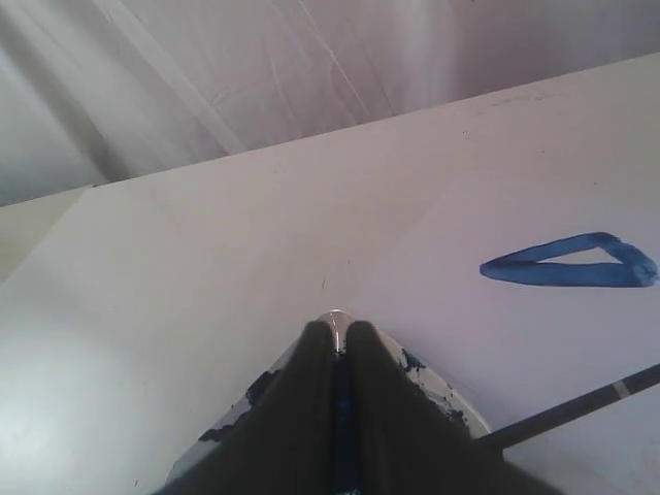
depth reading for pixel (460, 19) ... 28 in
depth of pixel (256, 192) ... 32 in
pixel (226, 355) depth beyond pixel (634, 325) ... 8 in
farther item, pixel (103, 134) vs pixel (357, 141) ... pixel (103, 134)
